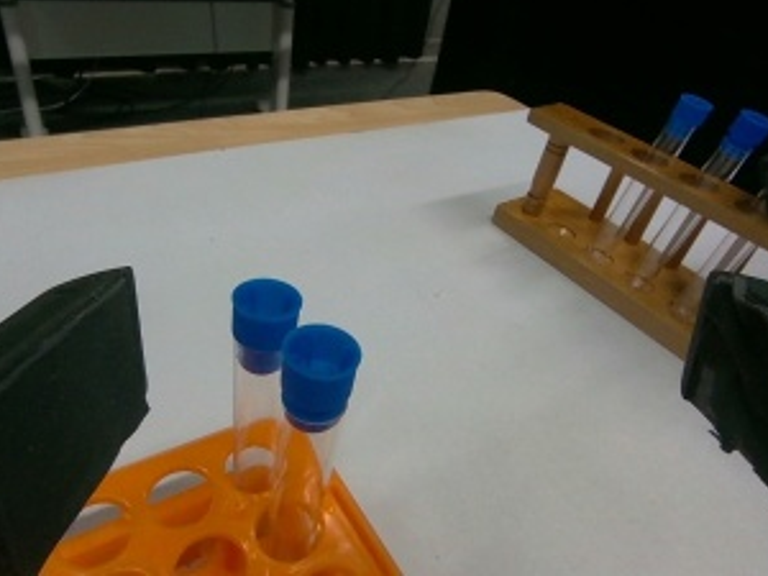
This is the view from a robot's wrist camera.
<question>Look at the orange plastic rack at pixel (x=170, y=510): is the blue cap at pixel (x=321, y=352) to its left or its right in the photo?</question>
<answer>right</answer>
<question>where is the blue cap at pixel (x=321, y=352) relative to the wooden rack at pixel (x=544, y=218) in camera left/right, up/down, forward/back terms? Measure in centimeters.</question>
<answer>left: 13.4; down: 5.3; back: 26.1</answer>
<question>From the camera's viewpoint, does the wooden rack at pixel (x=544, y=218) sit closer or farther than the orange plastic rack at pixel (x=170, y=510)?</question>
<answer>farther</answer>
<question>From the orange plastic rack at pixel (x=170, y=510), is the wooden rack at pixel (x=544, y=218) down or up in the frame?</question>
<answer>up</answer>
